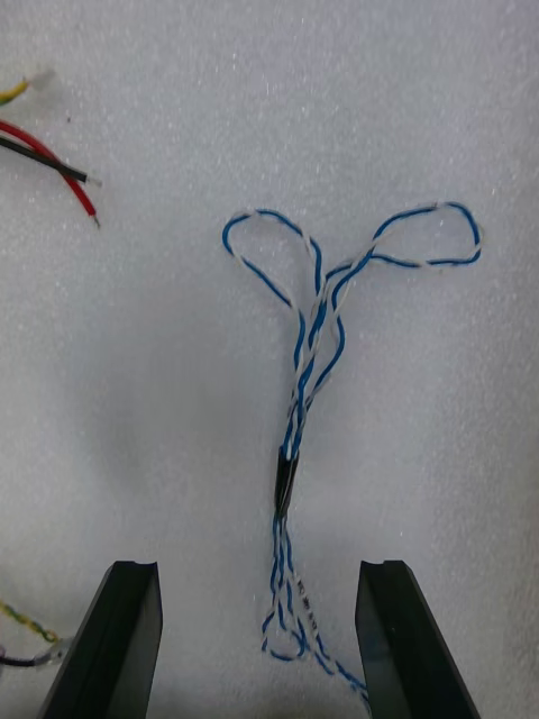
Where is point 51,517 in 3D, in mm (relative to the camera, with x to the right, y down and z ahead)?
(-59, 45, 125)

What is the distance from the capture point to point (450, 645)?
145 mm

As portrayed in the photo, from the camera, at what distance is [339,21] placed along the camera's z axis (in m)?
0.087

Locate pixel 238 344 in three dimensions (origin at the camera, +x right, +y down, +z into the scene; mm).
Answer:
(-5, -4, 109)

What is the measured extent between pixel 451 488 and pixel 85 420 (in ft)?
0.336

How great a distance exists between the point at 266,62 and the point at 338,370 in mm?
70

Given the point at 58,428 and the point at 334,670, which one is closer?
the point at 58,428

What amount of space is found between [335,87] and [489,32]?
0.032m

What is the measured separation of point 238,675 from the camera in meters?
0.147

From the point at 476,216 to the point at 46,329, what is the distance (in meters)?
0.105

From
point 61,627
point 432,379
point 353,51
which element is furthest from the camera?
point 61,627

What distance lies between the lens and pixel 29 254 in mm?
101

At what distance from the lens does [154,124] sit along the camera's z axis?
3.64 inches

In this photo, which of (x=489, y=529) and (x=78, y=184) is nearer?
(x=78, y=184)

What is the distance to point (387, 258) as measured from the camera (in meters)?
0.103

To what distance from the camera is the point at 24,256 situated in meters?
0.101

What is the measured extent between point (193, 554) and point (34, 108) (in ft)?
0.392

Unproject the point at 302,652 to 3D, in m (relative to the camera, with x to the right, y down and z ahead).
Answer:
(0.014, 0.096, 0.144)

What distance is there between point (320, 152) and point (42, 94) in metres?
0.059

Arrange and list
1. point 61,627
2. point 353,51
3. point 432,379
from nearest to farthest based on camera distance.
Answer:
point 353,51 → point 432,379 → point 61,627

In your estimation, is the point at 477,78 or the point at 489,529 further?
the point at 489,529

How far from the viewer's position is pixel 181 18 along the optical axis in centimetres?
8.6

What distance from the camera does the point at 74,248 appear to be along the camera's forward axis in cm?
10.1
